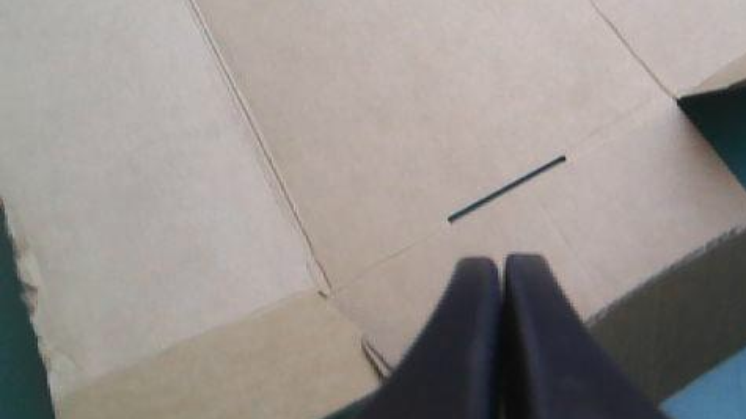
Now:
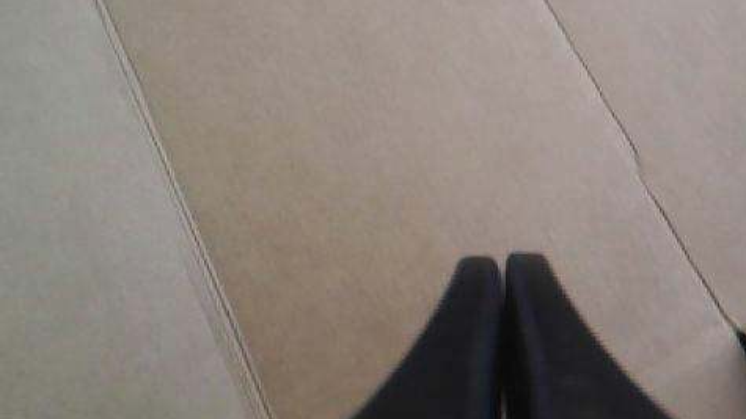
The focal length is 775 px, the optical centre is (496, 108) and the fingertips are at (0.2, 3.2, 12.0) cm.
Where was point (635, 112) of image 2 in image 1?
out of view
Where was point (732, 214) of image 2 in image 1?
[666, 20]
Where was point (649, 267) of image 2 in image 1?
[602, 61]
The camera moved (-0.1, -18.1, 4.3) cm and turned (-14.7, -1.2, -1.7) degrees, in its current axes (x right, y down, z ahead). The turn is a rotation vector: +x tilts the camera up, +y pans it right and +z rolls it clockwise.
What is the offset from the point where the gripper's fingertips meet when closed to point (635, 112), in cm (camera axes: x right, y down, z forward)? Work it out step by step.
In image 1: out of view, so can't triangulate
Depth by eye ≈ 33.0 cm
Right of the camera = (x - centre x) · depth / focal length = (635 - 496) · 33.0 / 775 = 5.9 cm
Down from the camera = (y - centre y) · depth / focal length = (112 - 108) · 33.0 / 775 = 0.2 cm
From the fingertips = (right, down, depth) - fingertips = (5.9, 0.2, 33.0) - (0.2, 3.2, 12.0) = (5.7, -3.0, 21.0) cm
Between the fingers? no
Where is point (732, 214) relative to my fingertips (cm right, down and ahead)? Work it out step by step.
In image 1: (666, 20)
Lens distortion: small
Without the rotation = (666, 20) rotated by (14.7, 1.2, 1.7) degrees = (701, -187)
Disparity in y = -187 - 214 = -401 px
Pixels from centre = -187 - 108 = -295 px
Depth = (focal length · move down - pixels from centre · move ahead) / disparity = (775 · (-18.1) - (-295) · 4.3) / (-401) = (-14027.5 - (-1268.5)) / (-401) = -12759 / (-401) = 31.8 cm
Right of the camera = (x - centre x) · depth / focal length = (732 - 496) · 31.8 / 775 = 9.7 cm
Down from the camera = (y - centre y) · depth / focal length = (214 - 108) · 31.8 / 775 = 4.3 cm
From the fingertips = (right, down, depth) - fingertips = (9.7, 4.3, 31.8) - (0.2, 3.2, 12.0) = (9.5, 1.1, 19.8) cm
Between the fingers? no
